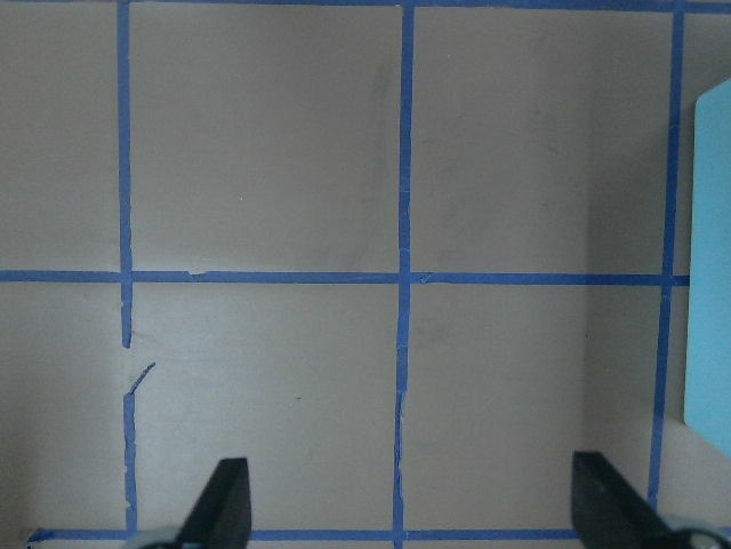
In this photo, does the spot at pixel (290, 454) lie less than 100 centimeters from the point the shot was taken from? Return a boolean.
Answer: True
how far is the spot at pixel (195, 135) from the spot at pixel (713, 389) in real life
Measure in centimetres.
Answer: 48.8
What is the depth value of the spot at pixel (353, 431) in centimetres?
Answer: 48.4
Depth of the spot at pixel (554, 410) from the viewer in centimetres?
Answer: 48.6
